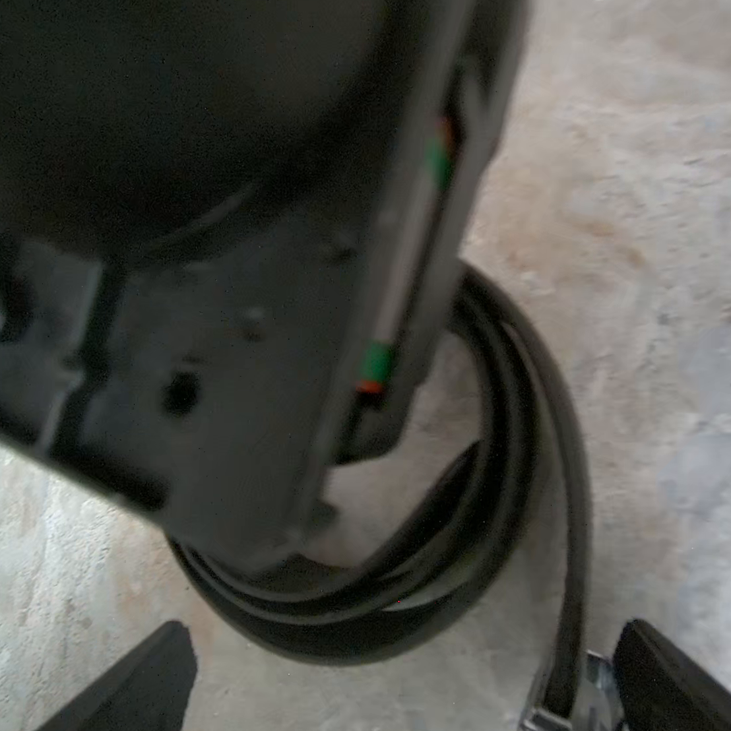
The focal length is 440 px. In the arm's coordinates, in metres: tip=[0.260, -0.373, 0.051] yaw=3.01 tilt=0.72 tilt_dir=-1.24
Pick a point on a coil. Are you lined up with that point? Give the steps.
Coil: at (395, 605)
Spot straight below the gripper: (450, 591)
Error right in the image: about -0.017 m
Error up in the image: about -0.004 m
Image right, in the arm's axes = (cos(yaw), sin(yaw)) = (cos(3.01), sin(3.01)) = (-0.991, 0.131)
Image up, in the arm's axes = (-sin(yaw), cos(yaw)) = (-0.131, -0.991)
Move = error right * image right + error up * image up = -0.017 * (-0.991, 0.131) + (-0.004) * (-0.131, -0.991) = (0.017, 0.002) m
Target = tip + move = (0.260, -0.373) + (0.017, 0.002) = (0.277, -0.371) m
Length of the move = sqrt(0.017^2 + 0.002^2) = 0.017 m
Lined up (within 0.02 m)? 0.017 < 0.02, so yes
